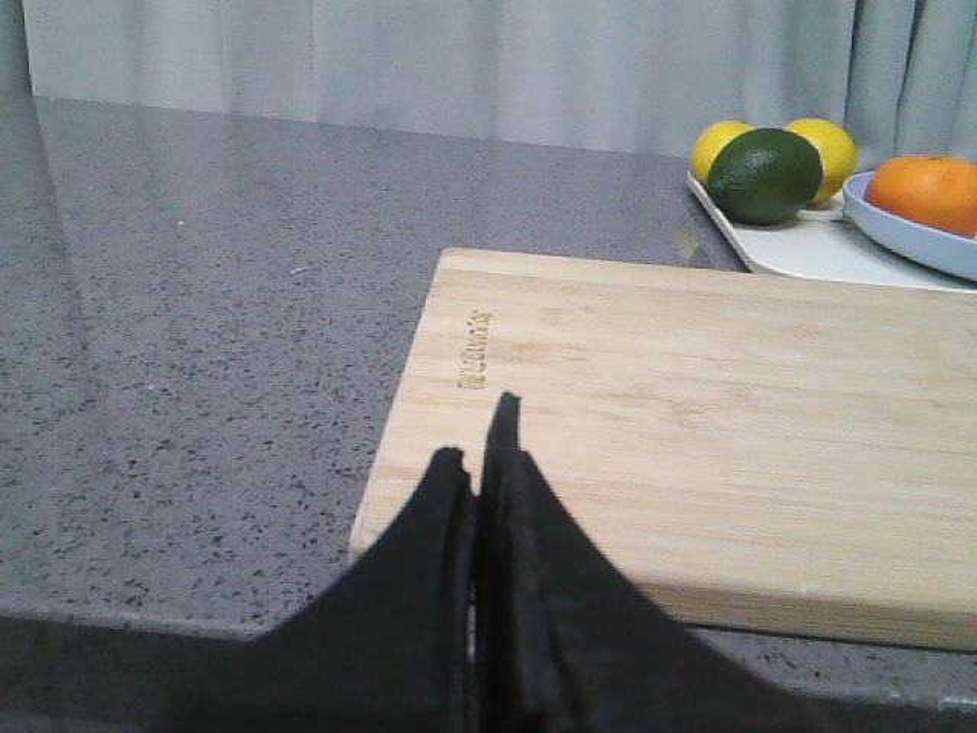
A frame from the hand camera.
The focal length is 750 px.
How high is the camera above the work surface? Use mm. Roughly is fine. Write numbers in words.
one hundred fifty-four millimetres

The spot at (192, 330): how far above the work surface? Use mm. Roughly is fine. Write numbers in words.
zero millimetres

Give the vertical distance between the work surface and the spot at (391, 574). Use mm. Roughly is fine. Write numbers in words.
ninety-six millimetres

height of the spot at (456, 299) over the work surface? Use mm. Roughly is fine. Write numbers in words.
seventeen millimetres

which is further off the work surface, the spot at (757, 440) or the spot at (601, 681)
the spot at (601, 681)

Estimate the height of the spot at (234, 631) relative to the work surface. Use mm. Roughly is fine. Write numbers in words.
zero millimetres

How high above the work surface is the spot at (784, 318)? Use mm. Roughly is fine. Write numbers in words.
sixteen millimetres

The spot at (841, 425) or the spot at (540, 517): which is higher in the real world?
the spot at (540, 517)

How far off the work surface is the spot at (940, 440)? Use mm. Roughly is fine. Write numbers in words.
sixteen millimetres

